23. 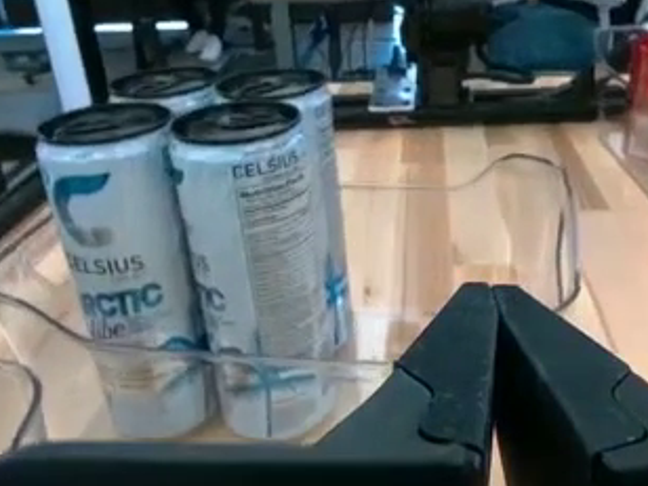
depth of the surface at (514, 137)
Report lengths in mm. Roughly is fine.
615mm
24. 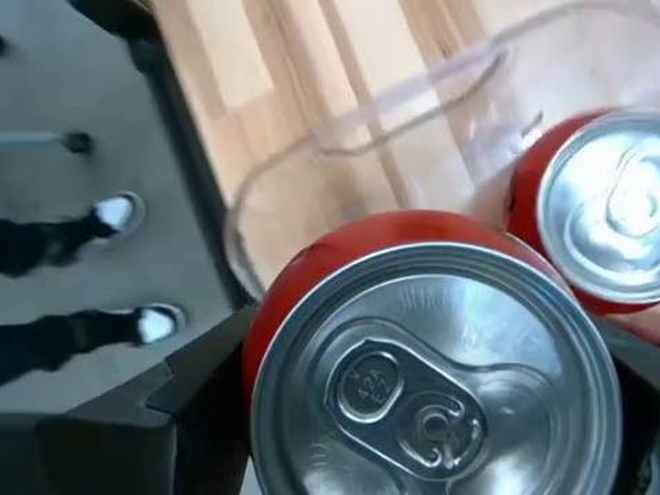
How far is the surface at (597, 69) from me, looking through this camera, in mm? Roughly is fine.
239mm
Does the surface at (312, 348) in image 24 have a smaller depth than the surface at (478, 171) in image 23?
Yes
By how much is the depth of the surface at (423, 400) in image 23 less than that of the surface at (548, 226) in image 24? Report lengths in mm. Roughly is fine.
61mm
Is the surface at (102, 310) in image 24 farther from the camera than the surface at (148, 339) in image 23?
Yes
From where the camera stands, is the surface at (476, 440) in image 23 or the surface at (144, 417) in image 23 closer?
The surface at (476, 440) in image 23
